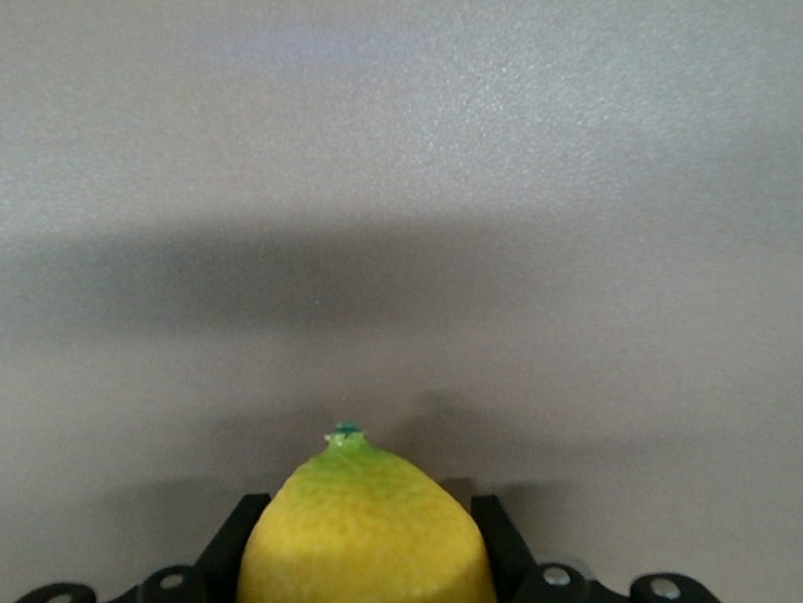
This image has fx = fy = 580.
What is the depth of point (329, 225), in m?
0.147
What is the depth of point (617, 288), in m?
0.147
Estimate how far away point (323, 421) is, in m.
0.157
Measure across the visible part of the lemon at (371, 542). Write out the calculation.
Actual size ≈ 5.1 cm
Edge pixels: (248, 542), (483, 542)
Size in the image = 483 - 248 = 235 px
